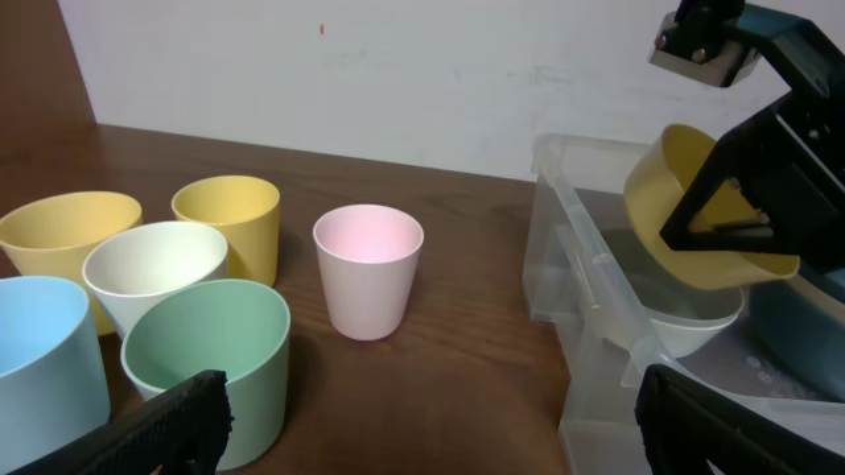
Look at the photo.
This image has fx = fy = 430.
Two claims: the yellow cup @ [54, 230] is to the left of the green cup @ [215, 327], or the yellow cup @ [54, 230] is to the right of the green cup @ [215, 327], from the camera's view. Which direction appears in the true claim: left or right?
left
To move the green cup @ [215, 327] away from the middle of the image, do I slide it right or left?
left
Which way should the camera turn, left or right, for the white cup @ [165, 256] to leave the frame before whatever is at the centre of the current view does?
right
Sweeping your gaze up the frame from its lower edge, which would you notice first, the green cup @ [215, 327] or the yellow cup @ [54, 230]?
the green cup
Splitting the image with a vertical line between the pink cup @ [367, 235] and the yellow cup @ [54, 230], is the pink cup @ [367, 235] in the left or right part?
right
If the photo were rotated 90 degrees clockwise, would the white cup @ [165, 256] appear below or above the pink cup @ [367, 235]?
above
